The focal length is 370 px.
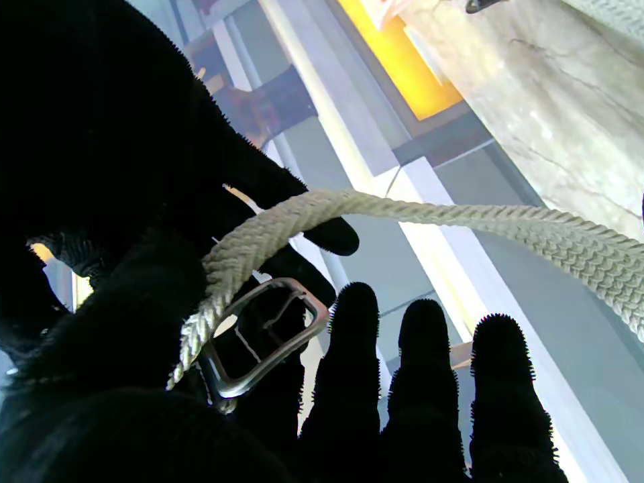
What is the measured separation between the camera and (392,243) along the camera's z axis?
446 mm

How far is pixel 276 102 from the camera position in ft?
1.923

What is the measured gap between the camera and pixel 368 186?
48.4cm

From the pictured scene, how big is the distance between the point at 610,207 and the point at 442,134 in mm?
241

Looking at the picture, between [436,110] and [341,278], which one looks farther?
[436,110]

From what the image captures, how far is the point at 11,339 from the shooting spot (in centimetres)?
10.1

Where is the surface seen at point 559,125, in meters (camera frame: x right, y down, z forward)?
(0.194, -0.094, 0.293)

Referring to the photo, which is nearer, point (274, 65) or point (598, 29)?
point (598, 29)

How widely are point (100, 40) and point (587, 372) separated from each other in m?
0.441

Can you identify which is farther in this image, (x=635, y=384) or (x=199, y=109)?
(x=635, y=384)

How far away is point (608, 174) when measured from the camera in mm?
260

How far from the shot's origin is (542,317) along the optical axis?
37.1cm

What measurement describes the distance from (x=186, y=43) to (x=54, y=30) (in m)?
0.710

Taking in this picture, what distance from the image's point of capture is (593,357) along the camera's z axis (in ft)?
1.135

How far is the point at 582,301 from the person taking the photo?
1.203ft

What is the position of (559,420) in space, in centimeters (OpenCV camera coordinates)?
(22.7, 17.1, 33.4)

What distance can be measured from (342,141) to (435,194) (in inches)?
6.11

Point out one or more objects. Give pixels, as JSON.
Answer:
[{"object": "metal buckle", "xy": [265, 335]}]
